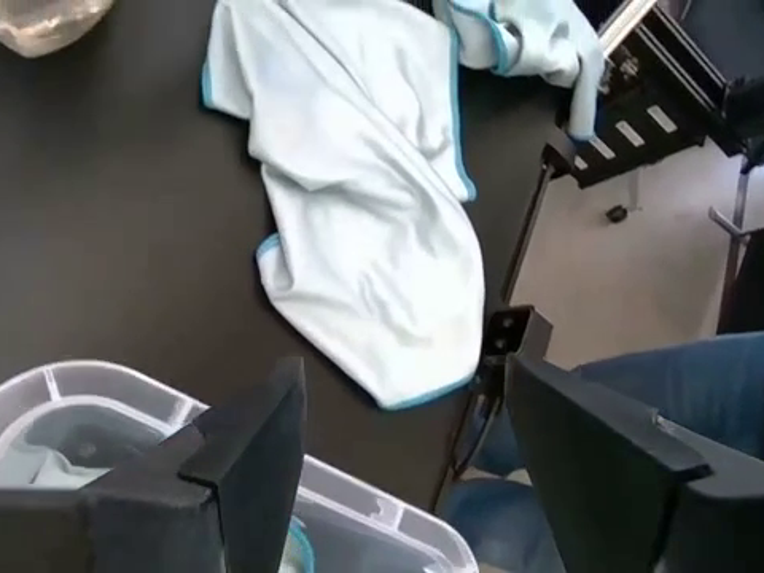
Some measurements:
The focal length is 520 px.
gripper lateral delta to the blue towel seen at [368, 239] (inches; count right as positive): -0.1
fingers to the blue towel seen at [368, 239] forward along the tool axis (inches): 9.9
